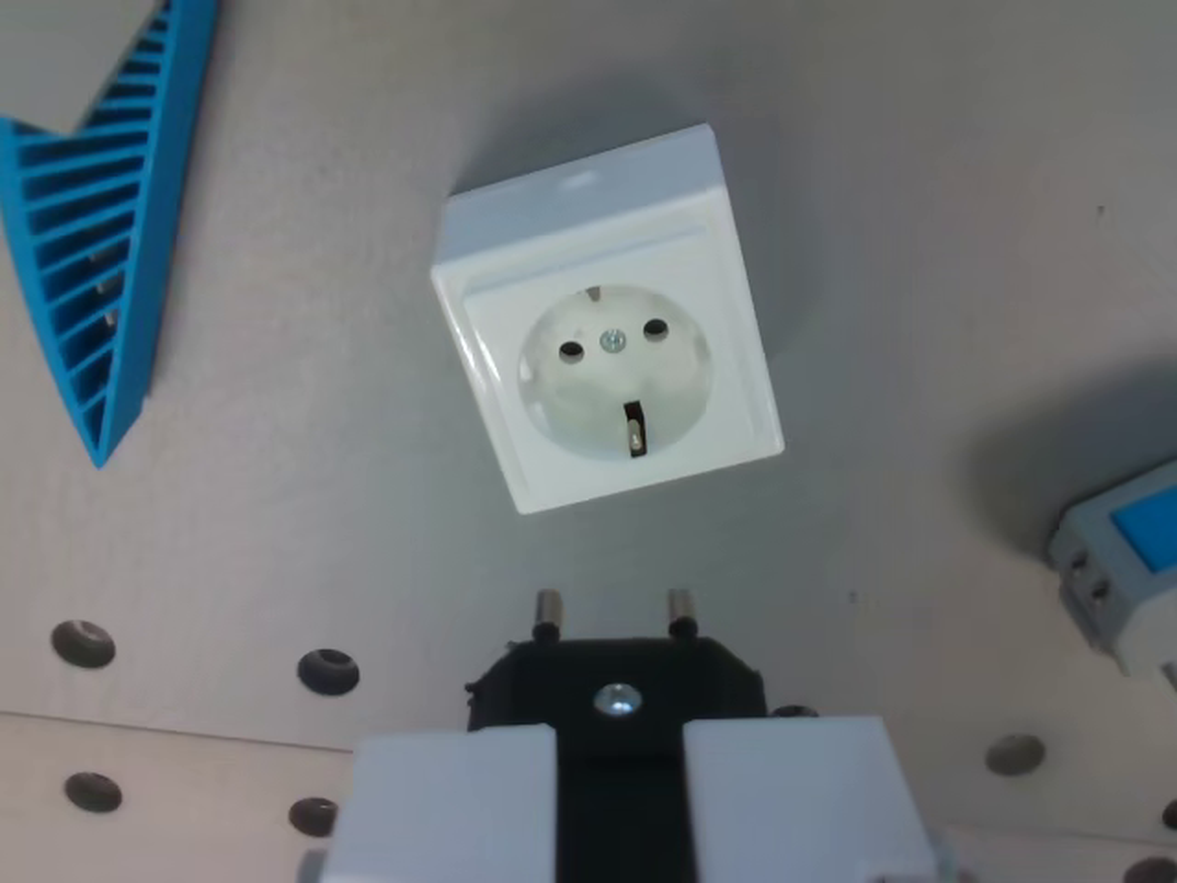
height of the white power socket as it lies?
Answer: 5.0 cm
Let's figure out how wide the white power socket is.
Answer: 5.8 cm
